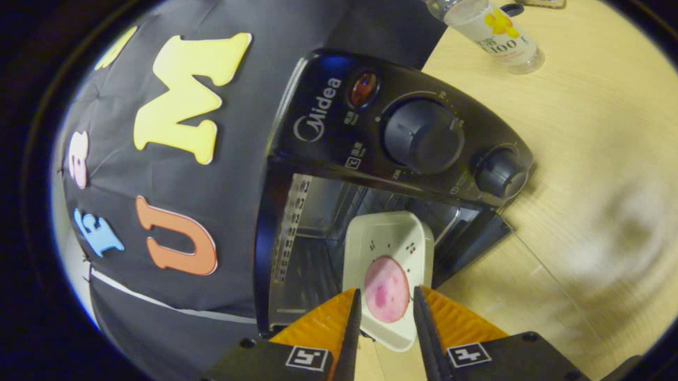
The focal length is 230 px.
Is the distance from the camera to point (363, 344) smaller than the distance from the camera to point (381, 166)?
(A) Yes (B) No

B

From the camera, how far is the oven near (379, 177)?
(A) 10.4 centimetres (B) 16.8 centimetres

A

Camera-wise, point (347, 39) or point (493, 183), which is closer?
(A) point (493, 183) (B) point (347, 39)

A

